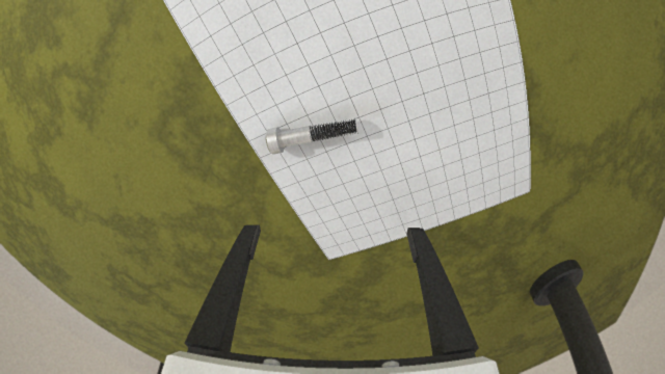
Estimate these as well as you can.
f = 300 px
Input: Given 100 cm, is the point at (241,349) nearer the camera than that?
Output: yes
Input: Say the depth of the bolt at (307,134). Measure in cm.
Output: approximately 20 cm
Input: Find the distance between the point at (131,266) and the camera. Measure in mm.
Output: approximately 320 mm
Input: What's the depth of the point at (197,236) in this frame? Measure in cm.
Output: approximately 28 cm
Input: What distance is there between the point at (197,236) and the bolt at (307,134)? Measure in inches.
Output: approximately 7 in
